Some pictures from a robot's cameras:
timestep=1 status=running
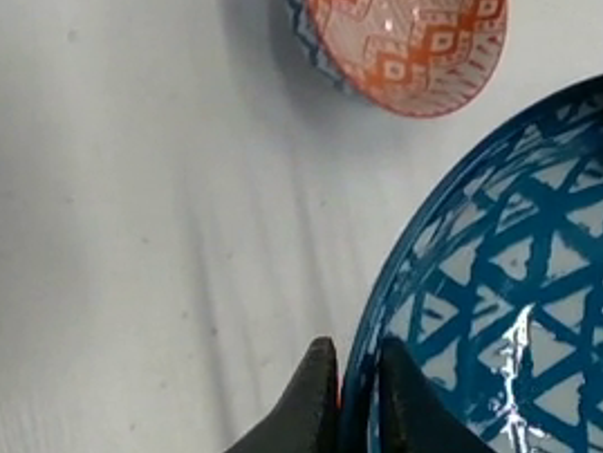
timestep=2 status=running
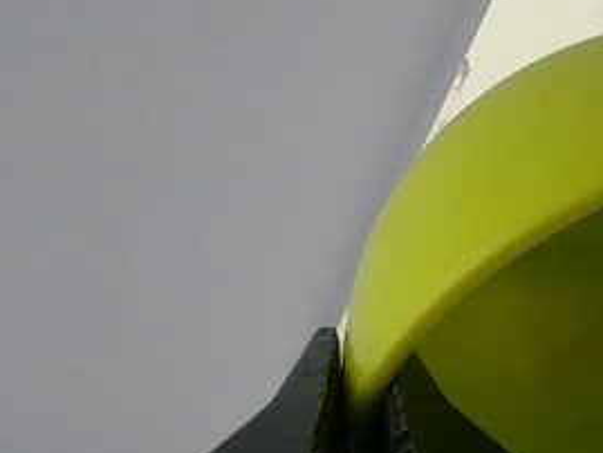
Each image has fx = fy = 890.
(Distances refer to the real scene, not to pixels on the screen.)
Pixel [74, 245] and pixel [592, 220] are 0.466 m apart.
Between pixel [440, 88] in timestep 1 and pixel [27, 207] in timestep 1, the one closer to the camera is pixel [27, 207] in timestep 1.
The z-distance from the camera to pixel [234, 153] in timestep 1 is 0.396 m.
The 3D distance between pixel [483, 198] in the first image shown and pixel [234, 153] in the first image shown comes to 0.248 m.
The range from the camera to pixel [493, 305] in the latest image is 0.171 m.
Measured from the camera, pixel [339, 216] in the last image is 0.573 m away.
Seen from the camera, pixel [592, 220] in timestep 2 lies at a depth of 0.170 m.
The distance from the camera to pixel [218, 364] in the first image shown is 0.387 m.
